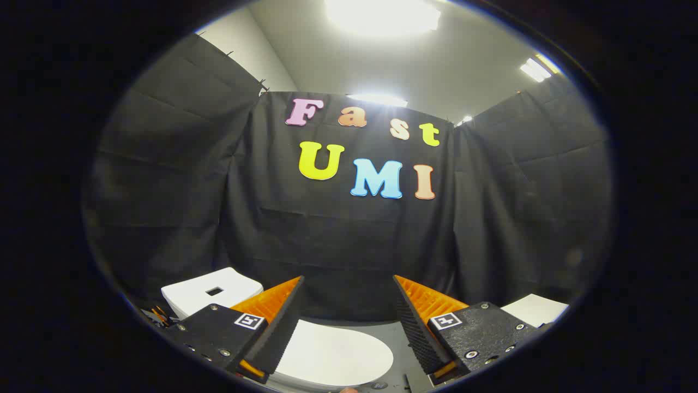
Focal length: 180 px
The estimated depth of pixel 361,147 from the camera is 48 inches.
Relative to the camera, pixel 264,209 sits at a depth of 42 inches.
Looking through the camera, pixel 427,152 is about 51 inches away.
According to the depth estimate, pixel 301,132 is 46 inches from the camera.
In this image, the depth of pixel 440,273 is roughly 44 inches.
